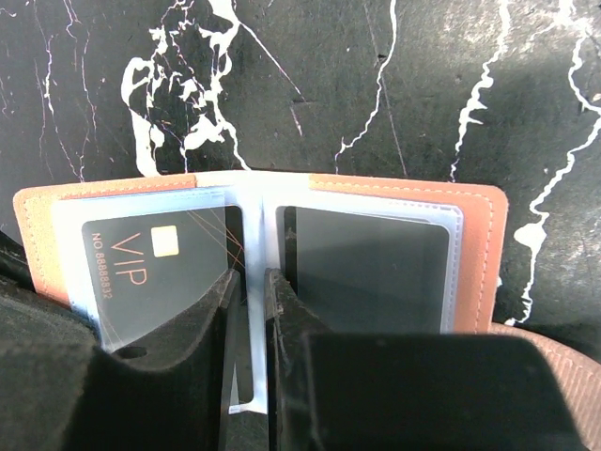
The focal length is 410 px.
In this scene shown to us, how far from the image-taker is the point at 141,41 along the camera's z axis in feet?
0.50

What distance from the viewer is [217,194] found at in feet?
0.44

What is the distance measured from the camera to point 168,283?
139 mm

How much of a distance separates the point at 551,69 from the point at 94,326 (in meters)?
0.16

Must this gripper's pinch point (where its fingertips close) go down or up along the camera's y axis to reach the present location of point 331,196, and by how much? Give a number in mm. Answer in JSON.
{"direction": "up", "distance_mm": 28}

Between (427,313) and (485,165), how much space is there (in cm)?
4.4

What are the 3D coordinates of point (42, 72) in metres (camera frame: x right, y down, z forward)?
(-0.121, -0.072, 0.181)

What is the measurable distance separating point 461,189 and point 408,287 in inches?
1.22

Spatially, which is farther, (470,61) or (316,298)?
(316,298)

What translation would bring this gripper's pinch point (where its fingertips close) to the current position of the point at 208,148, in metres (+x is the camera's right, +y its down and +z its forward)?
(-0.016, -0.048, 0.004)

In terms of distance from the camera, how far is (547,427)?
31 millimetres

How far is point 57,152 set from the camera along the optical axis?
7.55 inches

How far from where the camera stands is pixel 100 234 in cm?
12.6

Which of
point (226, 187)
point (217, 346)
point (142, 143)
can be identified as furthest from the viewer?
point (142, 143)

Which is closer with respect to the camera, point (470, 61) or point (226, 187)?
point (470, 61)

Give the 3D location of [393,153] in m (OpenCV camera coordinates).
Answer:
(0.028, -0.021, 0.124)

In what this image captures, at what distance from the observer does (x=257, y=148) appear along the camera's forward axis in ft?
0.47

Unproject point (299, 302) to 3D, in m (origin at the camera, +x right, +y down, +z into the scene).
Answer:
(-0.001, 0.020, 0.107)

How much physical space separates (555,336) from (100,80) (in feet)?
0.62

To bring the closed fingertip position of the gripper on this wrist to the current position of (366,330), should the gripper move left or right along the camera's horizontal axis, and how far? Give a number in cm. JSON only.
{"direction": "right", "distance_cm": 4.0}

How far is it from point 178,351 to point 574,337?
107 mm

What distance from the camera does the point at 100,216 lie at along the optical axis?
0.406ft

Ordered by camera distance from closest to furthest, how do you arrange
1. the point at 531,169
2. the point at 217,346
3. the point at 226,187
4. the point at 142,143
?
the point at 217,346 → the point at 531,169 → the point at 226,187 → the point at 142,143

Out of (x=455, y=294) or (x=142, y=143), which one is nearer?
(x=455, y=294)

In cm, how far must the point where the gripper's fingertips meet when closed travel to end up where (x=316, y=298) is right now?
2.7

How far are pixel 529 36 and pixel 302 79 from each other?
0.06 metres

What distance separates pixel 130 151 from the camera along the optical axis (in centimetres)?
17.0
